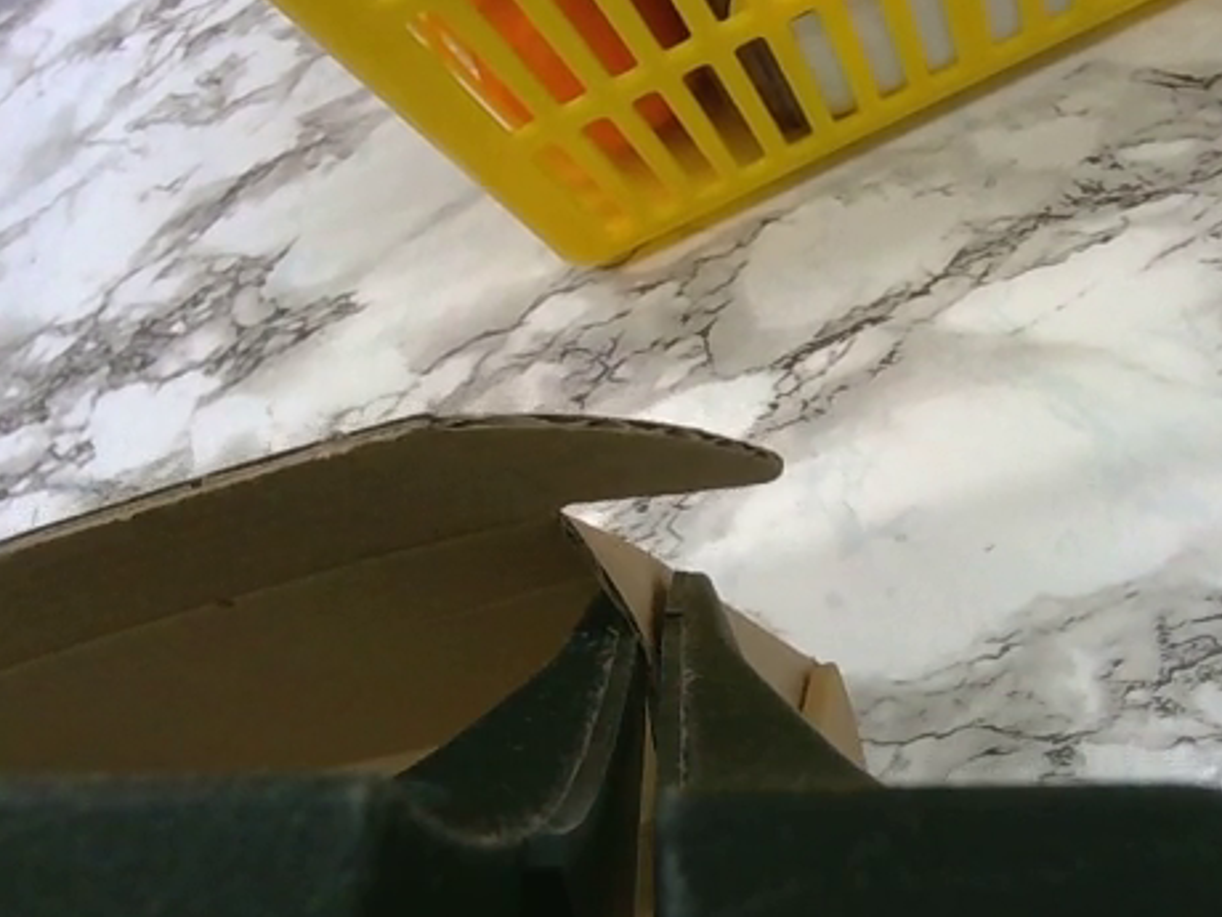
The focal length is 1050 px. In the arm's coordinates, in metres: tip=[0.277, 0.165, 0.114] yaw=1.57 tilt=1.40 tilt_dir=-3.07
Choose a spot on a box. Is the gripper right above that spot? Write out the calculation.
Box: at (325, 607)
Going straight down, the gripper lands at: (860, 764)
Offset right in the image ≈ -0.044 m
Offset up in the image ≈ 0.000 m
Image right, in the arm's axes = (cos(yaw), sin(yaw)) = (cos(1.57), sin(1.57)) = (0.001, 1.000)
Image up, in the arm's axes = (-sin(yaw), cos(yaw)) = (-1.000, 0.001)
Move = offset right × image right + offset up × image up = -0.044 × (0.001, 1.000) + 0.000 × (-1.000, 0.001) = (0.000, -0.044) m
Target = tip + move = (0.277, 0.165) + (0.000, -0.044) = (0.277, 0.121) m
Length of the move = √(0.000² + (-0.044)²) = 0.044 m
Lined up (within 0.02 m)? 0.044 ≥ 0.02, so no
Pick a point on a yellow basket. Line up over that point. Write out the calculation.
Yellow basket: at (636, 22)
Going straight down, the gripper lands at: (860, 764)
Offset right in the image ≈ -0.014 m
Offset up in the image ≈ 0.151 m
Image right, in the arm's axes = (cos(yaw), sin(yaw)) = (cos(1.57), sin(1.57)) = (0.001, 1.000)
Image up, in the arm's axes = (-sin(yaw), cos(yaw)) = (-1.000, 0.001)
Move = offset right × image right + offset up × image up = -0.014 × (0.001, 1.000) + 0.151 × (-1.000, 0.001) = (-0.151, -0.014) m
Target = tip + move = (0.277, 0.165) + (-0.151, -0.014) = (0.126, 0.151) m
Length of the move = √((-0.151)² + (-0.014)²) = 0.152 m
Already lined up (within 0.02 m)? 0.152 ≥ 0.02, so no
